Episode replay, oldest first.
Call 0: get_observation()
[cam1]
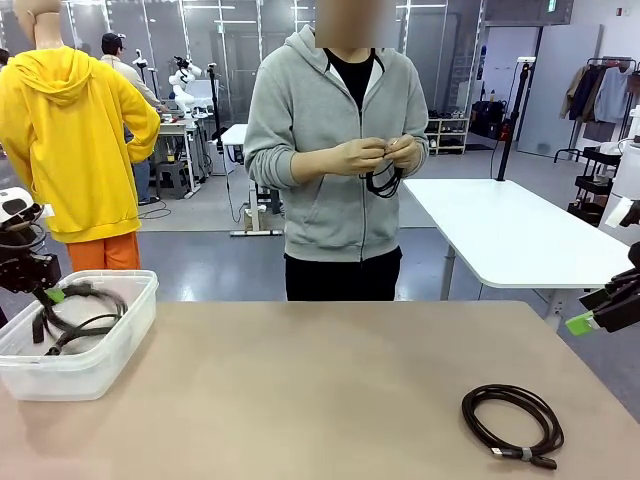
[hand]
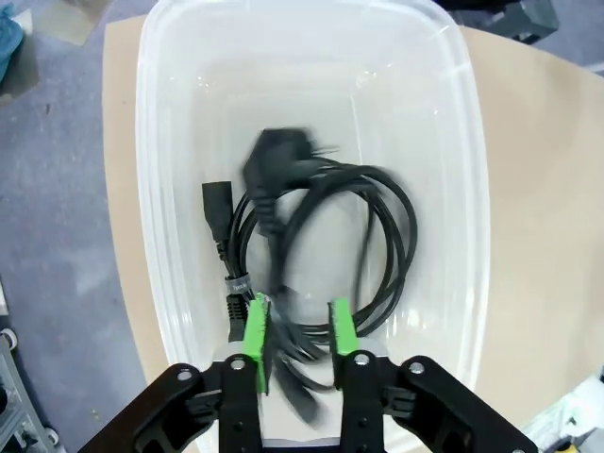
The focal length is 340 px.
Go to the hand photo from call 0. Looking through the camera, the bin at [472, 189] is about 21 centimeters away.
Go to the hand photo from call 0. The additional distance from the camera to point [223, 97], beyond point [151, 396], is 18 centimeters.
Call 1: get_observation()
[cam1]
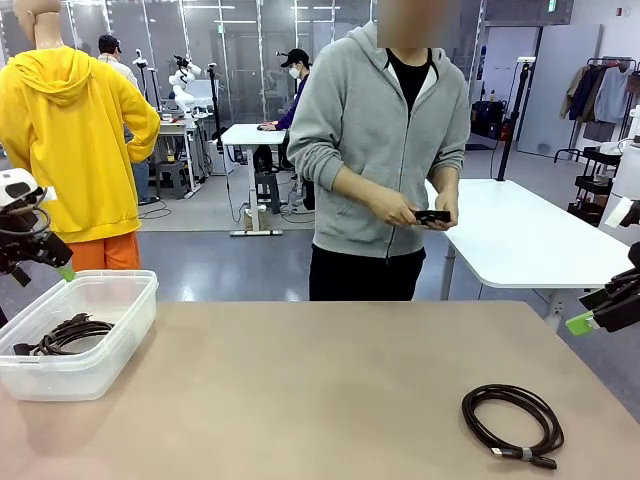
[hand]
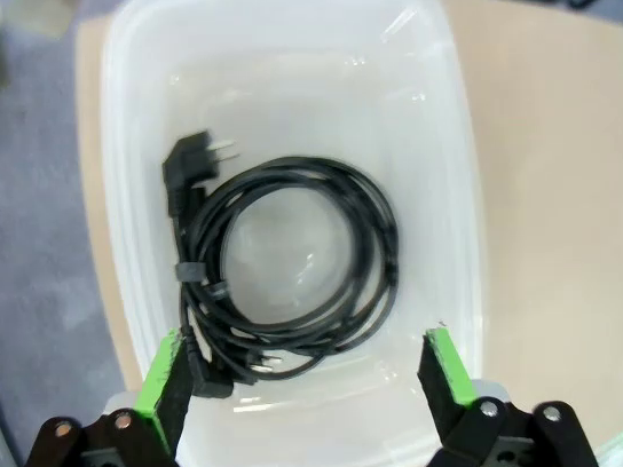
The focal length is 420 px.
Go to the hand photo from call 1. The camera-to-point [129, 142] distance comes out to 22 centimeters.
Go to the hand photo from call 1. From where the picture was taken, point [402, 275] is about 34 centimeters away.
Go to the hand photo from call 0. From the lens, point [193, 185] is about 27 centimeters away.
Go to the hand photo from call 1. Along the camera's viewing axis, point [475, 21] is 36 centimeters out.
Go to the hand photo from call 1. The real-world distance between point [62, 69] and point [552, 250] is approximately 135 centimeters.
